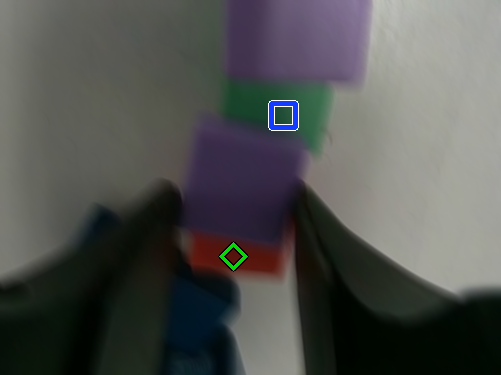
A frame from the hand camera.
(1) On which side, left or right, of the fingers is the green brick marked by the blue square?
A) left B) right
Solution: B
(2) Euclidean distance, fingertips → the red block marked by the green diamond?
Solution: 2.2 centimetres
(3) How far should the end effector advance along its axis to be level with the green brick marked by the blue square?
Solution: 1.3 centimetres
